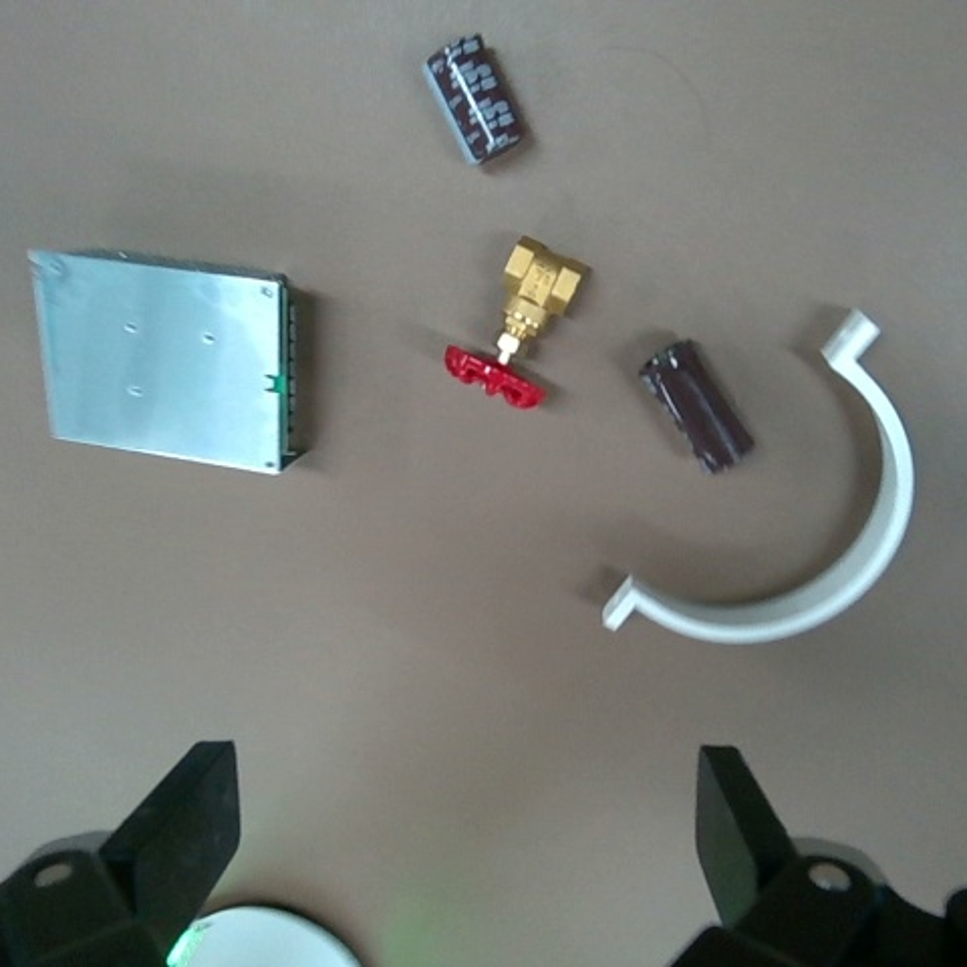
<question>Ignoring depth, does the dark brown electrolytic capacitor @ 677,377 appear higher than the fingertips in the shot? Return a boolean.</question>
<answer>True</answer>
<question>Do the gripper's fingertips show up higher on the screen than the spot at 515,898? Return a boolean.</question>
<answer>True</answer>
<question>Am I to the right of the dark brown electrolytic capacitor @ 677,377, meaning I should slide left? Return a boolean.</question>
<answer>False</answer>
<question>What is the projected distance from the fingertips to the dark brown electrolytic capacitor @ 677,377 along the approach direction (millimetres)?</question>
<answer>217</answer>
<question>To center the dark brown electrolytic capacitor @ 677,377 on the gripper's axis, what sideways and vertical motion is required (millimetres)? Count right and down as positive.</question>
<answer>[87, -98]</answer>
